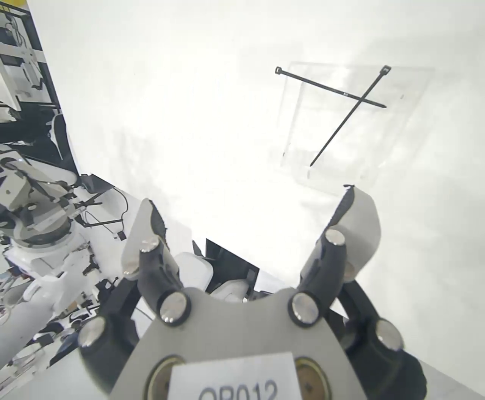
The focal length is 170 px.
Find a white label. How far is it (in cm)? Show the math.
Location: (268, 377)
Edges: (171, 376), (296, 376)
Size in the image = 296 − 171 = 125 px
Actual size ≈ 3.2 cm
Distance from the camera = focal length × actual size / size in the image = 170 × 3.2 / 125 = 4.4 cm
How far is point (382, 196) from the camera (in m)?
0.170
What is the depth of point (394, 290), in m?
0.192
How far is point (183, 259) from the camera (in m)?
0.551
